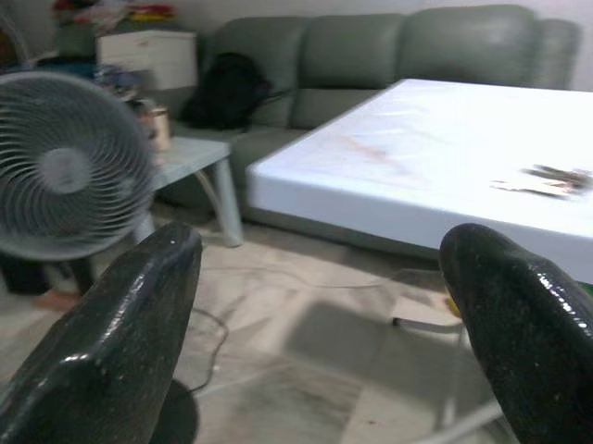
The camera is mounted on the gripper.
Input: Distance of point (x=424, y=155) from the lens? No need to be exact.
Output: 43 centimetres.
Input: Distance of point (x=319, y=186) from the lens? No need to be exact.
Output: 36 centimetres.
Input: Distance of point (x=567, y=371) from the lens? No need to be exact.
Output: 6 centimetres.
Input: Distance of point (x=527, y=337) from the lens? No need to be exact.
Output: 7 centimetres.
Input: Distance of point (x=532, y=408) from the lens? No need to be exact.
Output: 7 centimetres.
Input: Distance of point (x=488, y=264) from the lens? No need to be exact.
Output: 8 centimetres.
